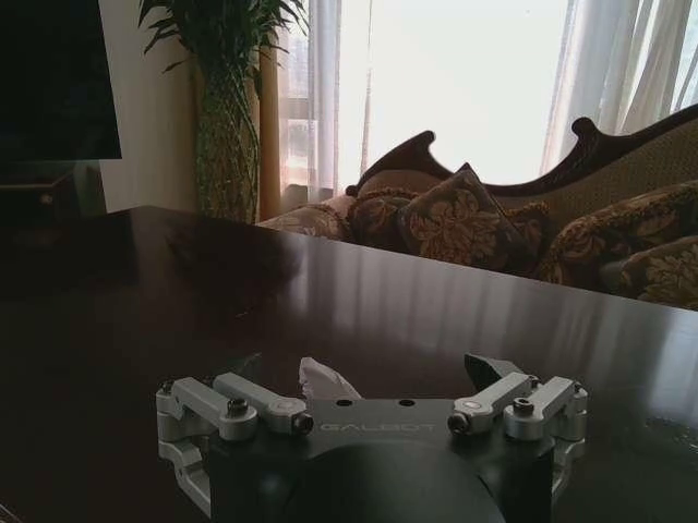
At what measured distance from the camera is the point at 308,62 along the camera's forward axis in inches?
97.41

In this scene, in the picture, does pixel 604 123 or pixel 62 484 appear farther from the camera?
pixel 604 123

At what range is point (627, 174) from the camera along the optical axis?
1.392 m

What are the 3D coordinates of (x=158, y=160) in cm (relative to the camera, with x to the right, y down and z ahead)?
(-114.1, -64.1, 260.5)

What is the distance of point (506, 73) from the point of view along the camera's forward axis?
201.9 centimetres

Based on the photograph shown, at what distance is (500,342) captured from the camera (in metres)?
0.355

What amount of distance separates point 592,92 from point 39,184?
2524 mm

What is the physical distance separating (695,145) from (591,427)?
145.7 centimetres

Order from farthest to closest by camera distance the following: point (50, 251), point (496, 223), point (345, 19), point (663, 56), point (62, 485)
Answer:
point (345, 19)
point (663, 56)
point (496, 223)
point (50, 251)
point (62, 485)

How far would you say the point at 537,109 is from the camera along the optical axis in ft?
6.577

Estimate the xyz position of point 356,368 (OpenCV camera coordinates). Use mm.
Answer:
(9, 77, 315)

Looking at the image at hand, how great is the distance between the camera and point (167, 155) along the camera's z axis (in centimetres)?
265.5

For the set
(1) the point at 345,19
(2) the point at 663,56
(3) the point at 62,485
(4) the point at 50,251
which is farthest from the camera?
(1) the point at 345,19

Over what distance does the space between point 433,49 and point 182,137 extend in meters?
1.628

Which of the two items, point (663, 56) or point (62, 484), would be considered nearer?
point (62, 484)

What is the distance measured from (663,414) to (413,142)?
159.3cm

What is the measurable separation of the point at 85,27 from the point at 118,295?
203.4 cm

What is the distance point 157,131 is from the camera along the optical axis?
8.388 feet

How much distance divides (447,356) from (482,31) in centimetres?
213.6

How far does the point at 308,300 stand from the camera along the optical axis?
0.420 m

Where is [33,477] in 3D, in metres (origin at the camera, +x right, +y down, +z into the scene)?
(-0.160, 0.110, 0.218)

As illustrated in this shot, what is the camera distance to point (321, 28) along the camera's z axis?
2.372m

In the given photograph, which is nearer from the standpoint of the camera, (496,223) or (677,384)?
(677,384)
